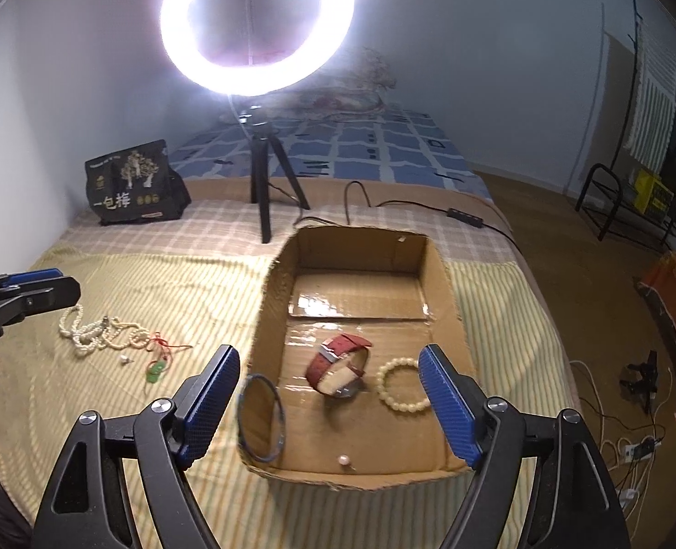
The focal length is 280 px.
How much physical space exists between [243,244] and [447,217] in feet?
1.152

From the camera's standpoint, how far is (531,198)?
53.18 inches

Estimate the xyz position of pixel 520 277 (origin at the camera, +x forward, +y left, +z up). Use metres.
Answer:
(0.351, -0.267, -0.005)

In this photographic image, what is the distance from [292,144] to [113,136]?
555 millimetres

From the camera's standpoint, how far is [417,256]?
13.36 inches

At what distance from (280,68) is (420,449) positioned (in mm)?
451

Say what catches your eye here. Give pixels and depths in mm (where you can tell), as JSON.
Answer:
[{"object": "blue bangle", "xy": [262, 420]}, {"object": "red watch", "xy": [338, 370]}, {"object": "cardboard box", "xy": [445, 285], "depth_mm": 272}, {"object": "loose pearl", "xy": [344, 460], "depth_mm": 192}, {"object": "cream bead bracelet", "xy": [402, 390]}, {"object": "small earring", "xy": [125, 359], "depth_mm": 250}]

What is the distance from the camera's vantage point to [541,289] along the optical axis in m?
0.840

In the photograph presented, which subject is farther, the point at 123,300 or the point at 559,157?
the point at 559,157

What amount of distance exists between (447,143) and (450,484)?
1024 mm

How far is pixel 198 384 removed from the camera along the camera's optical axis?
8.2 cm

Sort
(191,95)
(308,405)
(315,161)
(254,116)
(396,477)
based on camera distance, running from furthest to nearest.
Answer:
(191,95)
(315,161)
(254,116)
(308,405)
(396,477)

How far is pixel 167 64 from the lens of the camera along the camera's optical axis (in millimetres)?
643

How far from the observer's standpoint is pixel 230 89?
0.306 meters

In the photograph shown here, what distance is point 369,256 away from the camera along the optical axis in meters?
0.347

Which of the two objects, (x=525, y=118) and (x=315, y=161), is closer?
(x=315, y=161)

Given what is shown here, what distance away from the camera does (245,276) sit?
0.351 meters

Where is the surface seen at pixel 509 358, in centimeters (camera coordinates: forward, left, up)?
(26.5, -19.4, -9.5)
